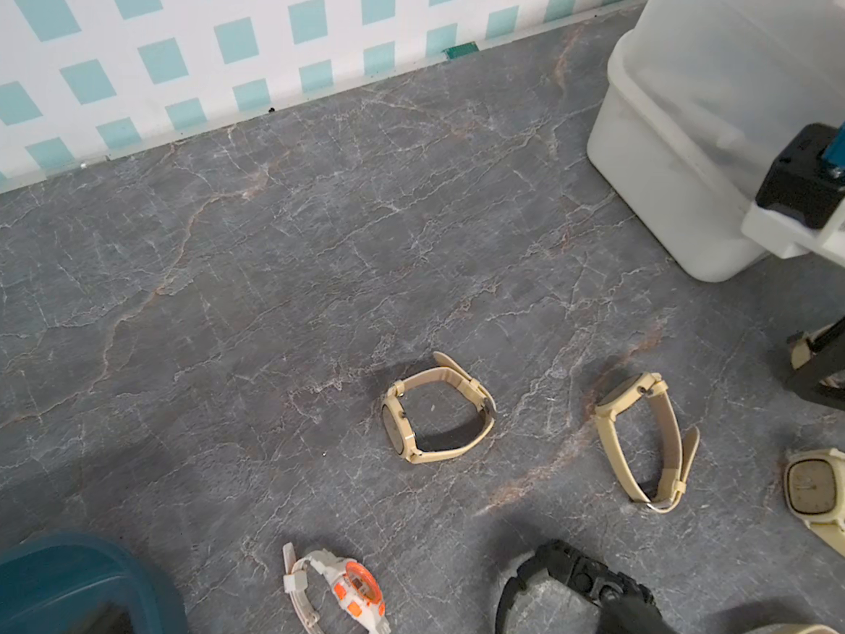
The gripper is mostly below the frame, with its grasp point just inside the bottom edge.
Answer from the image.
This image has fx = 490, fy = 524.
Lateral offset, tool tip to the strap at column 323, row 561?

left: 0.7 in

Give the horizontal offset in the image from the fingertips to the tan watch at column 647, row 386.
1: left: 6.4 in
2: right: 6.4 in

2

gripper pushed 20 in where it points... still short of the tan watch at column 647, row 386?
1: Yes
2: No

2

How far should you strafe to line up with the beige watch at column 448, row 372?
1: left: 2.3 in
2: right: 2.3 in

2

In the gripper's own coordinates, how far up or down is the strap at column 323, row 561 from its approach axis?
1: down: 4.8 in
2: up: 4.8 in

1

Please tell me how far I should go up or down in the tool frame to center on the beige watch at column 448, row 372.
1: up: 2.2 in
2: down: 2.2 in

2

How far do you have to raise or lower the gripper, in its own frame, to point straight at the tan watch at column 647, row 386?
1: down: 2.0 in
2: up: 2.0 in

1

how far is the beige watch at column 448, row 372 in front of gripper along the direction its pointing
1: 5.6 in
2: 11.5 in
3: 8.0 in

3

